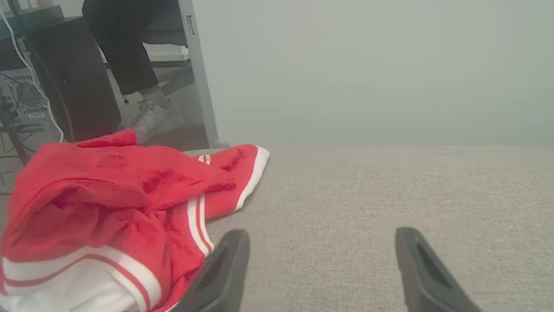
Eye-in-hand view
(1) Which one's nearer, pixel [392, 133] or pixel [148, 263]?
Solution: pixel [148, 263]
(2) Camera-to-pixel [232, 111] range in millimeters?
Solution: 879 millimetres
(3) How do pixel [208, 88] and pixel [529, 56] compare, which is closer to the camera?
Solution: pixel [529, 56]
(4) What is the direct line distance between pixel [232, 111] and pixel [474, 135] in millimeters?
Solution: 532 millimetres
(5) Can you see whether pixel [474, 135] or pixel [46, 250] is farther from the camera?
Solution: pixel [474, 135]
